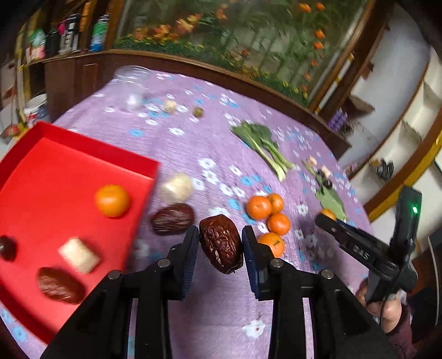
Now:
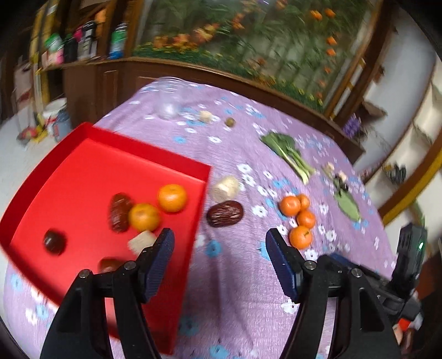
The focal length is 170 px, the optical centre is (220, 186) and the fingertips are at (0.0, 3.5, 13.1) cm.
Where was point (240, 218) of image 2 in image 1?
[190, 225]
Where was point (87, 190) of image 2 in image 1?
[39, 192]
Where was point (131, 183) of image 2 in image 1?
[77, 183]
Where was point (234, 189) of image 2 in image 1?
[185, 189]
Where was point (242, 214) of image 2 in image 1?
[192, 220]
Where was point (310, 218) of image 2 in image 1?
[282, 222]
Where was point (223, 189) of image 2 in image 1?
[172, 190]
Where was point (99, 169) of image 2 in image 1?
[51, 169]
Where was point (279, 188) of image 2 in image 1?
[248, 186]
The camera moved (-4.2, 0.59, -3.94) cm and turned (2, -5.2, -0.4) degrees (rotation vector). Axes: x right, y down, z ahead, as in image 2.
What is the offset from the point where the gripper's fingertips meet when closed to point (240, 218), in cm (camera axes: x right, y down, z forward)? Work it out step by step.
In image 1: (190, 225)
Lens distortion: small
Corrected for the turn = (190, 225) rotated by (-2, 5.2, 0.4) degrees = (205, 231)
Disparity in x = 205 − 240 = -35 px
Pixels from centre = 205 − 220 = -15 px
Depth = (focal length × move right − pixels from centre × move ahead) / disparity = (170 × (-4.2) − (-15) × (-3.94)) / (-35) = (-714 − 59.1) / (-35) = -773.1 / (-35) = 22.1 cm
Right of the camera = (x − centre x) × depth / focal length = (240 − 220) × 22.1 / 170 = 2.6 cm
Down from the camera = (y − centre y) × depth / focal length = (218 − 186) × 22.1 / 170 = 4.2 cm
Offset = (right, down, depth) − fingertips = (2.6, 4.2, 22.1) − (0.0, 3.5, 13.1) = (2.6, 0.7, 9.0) cm
Between the fingers? no
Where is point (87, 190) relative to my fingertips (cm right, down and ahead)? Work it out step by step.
In image 1: (39, 192)
Lens distortion: too large to triangulate
Estimated depth ≈ 17.2 cm
Right of the camera ≈ -17.4 cm
Down from the camera ≈ 0.5 cm
Offset = (right, down, depth) − fingertips = (-17.4, 0.5, 17.2) − (0.0, 3.5, 13.1) = (-17.4, -3.0, 4.1) cm
Between the fingers? no
